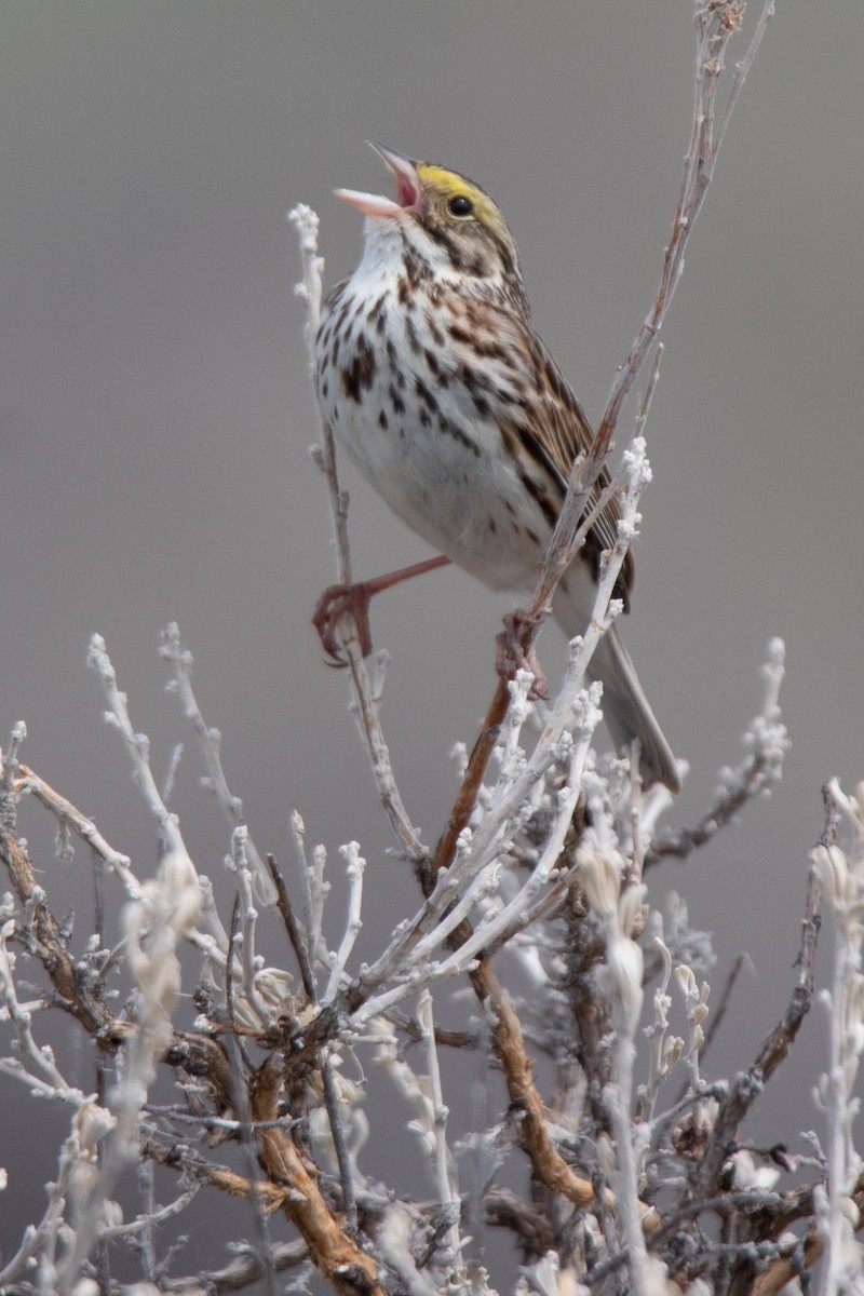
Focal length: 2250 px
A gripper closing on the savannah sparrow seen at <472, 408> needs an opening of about 42 mm.
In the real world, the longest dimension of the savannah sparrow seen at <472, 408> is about 130 mm.
